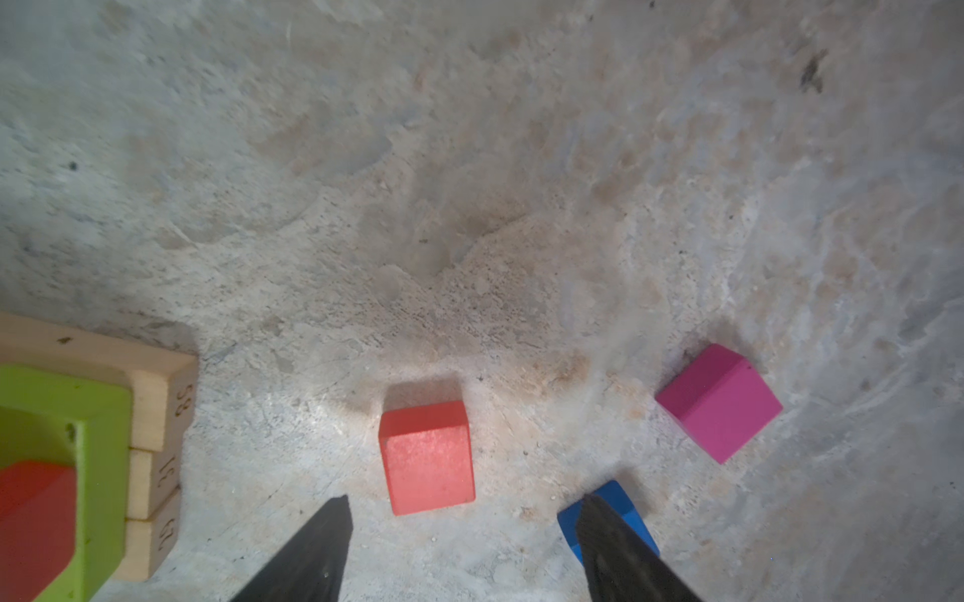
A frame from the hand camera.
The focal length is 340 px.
Suppose a robot drags the magenta cube at column 719, row 405 a little to the left. Relative to the image, is that toward the centre or away from the centre? toward the centre
Suppose the robot picks up the red cube at column 428, row 457, then the magenta cube at column 719, row 405. Which way does its hand move between the picks, right or left? right
